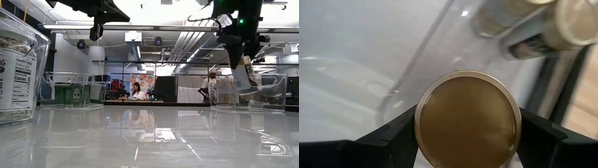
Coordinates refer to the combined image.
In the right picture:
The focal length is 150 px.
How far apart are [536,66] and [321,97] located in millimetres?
351

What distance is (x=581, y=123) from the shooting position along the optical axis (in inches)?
11.17

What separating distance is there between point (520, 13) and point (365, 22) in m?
0.21

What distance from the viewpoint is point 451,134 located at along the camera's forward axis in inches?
3.20

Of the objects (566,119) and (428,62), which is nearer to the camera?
(428,62)

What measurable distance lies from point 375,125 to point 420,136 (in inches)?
6.84

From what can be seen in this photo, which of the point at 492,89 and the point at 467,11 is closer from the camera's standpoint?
the point at 492,89

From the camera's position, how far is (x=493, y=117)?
8.1cm

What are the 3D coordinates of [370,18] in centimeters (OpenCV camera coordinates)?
(-11.9, -9.9, 22.5)

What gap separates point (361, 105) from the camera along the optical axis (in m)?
0.22

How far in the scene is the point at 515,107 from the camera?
0.264 ft

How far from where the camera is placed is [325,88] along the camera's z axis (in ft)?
0.69

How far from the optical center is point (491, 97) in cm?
8.2

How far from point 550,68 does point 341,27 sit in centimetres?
35.7

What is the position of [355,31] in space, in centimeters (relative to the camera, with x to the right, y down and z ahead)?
(-14.0, -7.8, 22.1)

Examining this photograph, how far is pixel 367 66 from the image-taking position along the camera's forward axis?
0.22 metres

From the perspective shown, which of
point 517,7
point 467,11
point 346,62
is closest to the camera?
point 517,7
